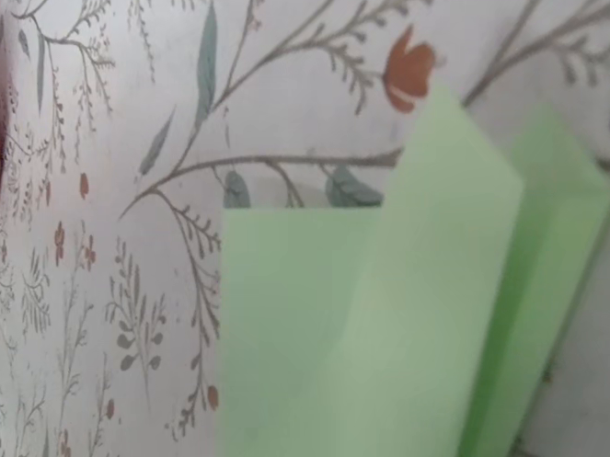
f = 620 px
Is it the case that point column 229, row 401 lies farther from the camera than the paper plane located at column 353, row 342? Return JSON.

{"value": true}

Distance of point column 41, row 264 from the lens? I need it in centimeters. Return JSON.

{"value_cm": 29.2}

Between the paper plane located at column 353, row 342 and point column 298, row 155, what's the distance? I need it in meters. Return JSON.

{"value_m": 0.038}

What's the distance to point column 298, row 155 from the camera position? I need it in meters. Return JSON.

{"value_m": 0.119}

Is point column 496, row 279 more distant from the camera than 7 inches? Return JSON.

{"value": false}

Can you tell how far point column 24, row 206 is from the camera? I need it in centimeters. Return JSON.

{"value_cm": 33.2}

